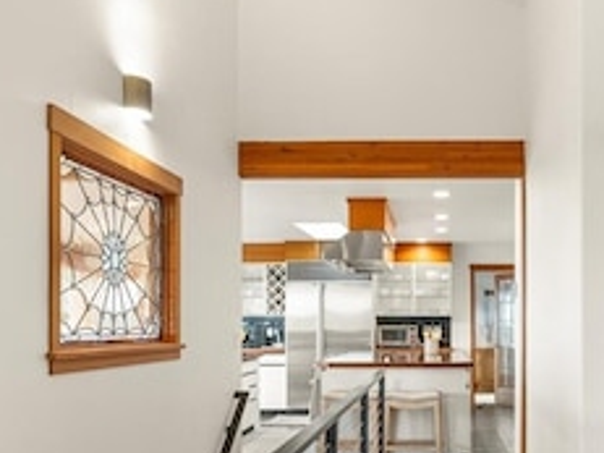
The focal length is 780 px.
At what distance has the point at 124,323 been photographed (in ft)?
10.9

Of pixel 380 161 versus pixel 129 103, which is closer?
pixel 129 103

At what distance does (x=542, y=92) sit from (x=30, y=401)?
2.82 m

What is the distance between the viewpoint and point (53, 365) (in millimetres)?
2584

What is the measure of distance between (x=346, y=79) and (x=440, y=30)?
655 mm

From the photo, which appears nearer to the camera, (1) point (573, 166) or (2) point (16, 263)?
(2) point (16, 263)

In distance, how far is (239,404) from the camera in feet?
14.9

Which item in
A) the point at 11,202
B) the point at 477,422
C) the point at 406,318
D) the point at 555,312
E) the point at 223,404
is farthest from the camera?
the point at 406,318

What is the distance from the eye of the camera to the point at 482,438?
7.75 meters

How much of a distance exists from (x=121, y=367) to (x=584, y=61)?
2107mm

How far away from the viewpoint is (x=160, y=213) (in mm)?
3770

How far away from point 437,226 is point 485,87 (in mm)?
4995

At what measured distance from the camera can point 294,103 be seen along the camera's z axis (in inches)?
196

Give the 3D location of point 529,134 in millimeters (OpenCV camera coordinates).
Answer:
(1352, -536, 4547)

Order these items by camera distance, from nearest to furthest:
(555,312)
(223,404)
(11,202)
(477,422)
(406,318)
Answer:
(11,202) < (555,312) < (223,404) < (477,422) < (406,318)

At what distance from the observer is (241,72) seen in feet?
16.5

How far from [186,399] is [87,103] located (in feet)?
5.02

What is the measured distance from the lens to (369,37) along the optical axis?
4950 millimetres

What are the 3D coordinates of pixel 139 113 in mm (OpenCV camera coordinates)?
(-609, -424, 3298)

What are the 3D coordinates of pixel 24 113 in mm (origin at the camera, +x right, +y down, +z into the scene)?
(-789, -314, 2525)

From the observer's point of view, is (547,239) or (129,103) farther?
(547,239)

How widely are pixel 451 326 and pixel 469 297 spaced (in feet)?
1.65

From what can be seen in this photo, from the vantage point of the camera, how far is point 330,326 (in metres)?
10.8
